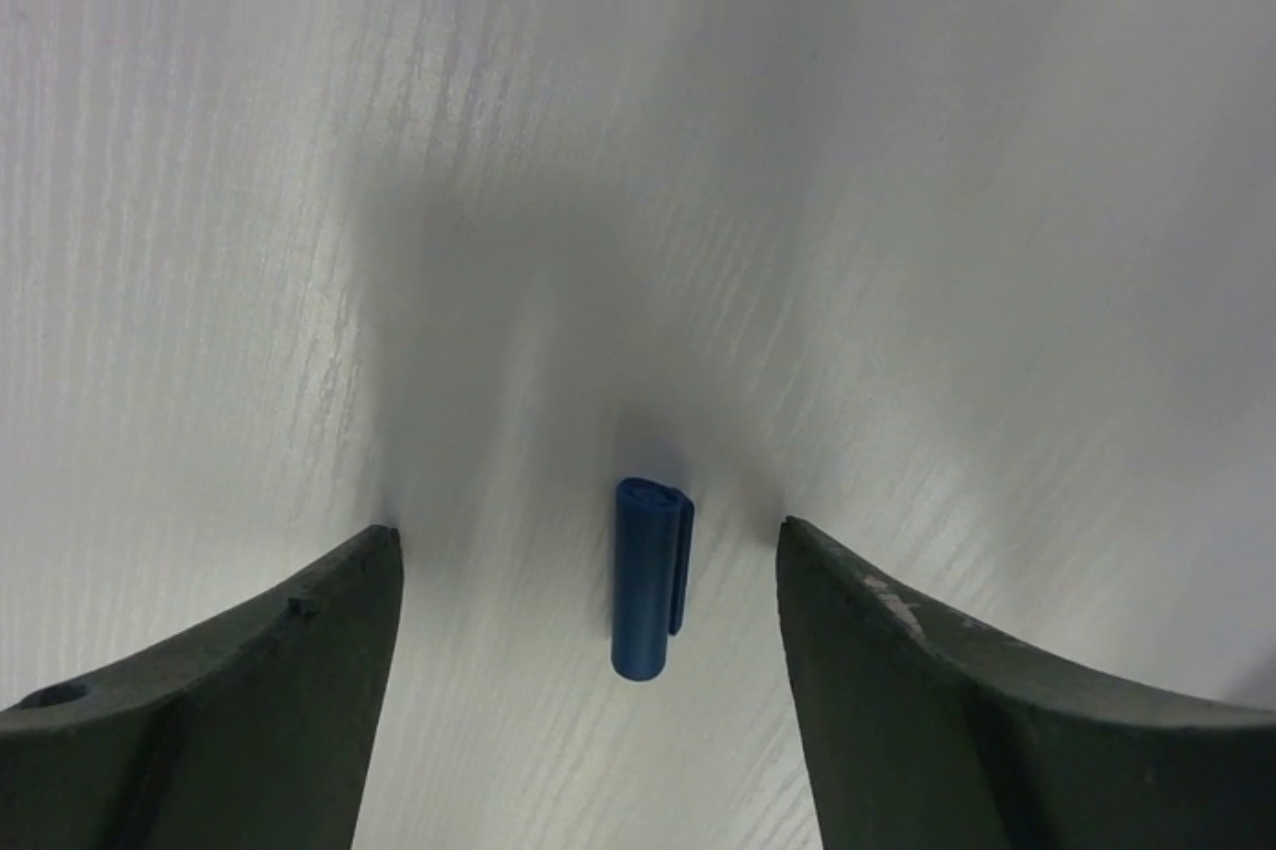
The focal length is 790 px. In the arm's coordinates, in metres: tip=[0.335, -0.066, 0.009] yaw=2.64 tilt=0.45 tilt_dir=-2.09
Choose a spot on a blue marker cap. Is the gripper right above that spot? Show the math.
Blue marker cap: pixel (649, 578)
Spot straight below the gripper: (585, 538)
Offset right in the image ≈ 0.012 m
Offset up in the image ≈ -0.006 m
Image right, in the arm's axes = (cos(yaw), sin(yaw)) = (cos(2.64), sin(2.64)) = (-0.877, 0.481)
Image up, in the arm's axes = (-sin(yaw), cos(yaw)) = (-0.481, -0.877)
Move = offset right × image right + offset up × image up = 0.012 × (-0.877, 0.481) + (-0.006) × (-0.481, -0.877) = (-0.008, 0.011) m
Target = tip + move = (0.335, -0.066) + (-0.008, 0.011) = (0.327, -0.055) m
Length of the move = √((-0.008)² + 0.011²) = 0.014 m
Lined up (within 0.02 m)? 0.014 < 0.02, so yes
